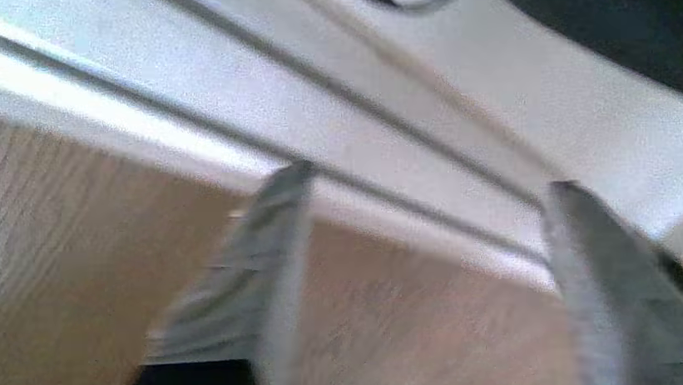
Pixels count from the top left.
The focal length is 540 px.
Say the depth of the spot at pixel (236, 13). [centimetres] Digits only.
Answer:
20.2
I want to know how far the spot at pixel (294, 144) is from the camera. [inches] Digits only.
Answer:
10.1
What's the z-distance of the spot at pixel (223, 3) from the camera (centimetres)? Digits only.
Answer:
19.7
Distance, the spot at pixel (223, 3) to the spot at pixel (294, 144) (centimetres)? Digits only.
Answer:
7.7
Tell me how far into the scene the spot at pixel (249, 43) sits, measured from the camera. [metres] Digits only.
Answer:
0.212
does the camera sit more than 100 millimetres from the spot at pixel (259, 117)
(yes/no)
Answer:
Yes.
